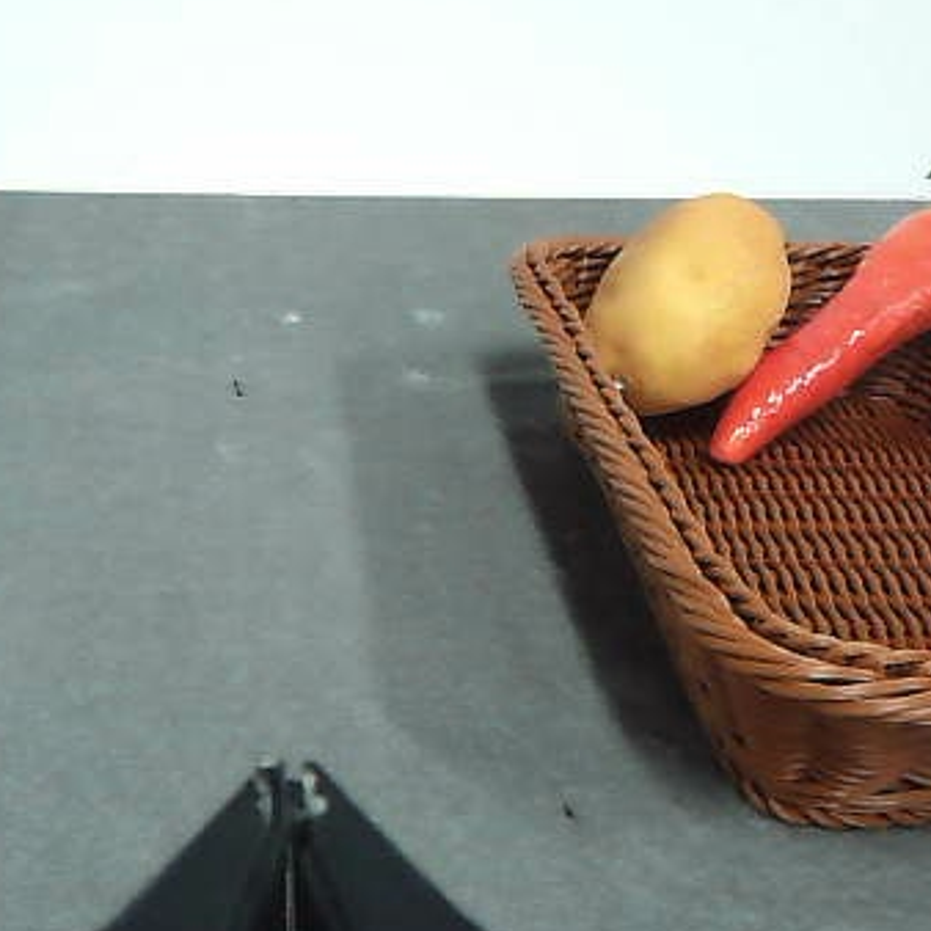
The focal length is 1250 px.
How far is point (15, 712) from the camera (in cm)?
33.5
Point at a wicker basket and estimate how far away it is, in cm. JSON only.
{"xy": [904, 604], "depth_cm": 37.8}
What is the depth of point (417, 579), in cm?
39.9
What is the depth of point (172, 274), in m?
0.634
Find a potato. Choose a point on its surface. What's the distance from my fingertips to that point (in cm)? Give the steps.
Where the fingertips would meet: pixel (290, 805), depth ≈ 13.3 cm
Potato: pixel (689, 301), depth ≈ 42.6 cm
Forward = object depth - fingertip depth = 42.6 - 13.3 = 29.3 cm
Right of the fingertips ≈ 13.6 cm
Down from the fingertips ≈ -11.2 cm
Total distance = √(forward² + right² + down²) = √(29.3² + 13.6² + (-11.2)²) = 34.2 cm
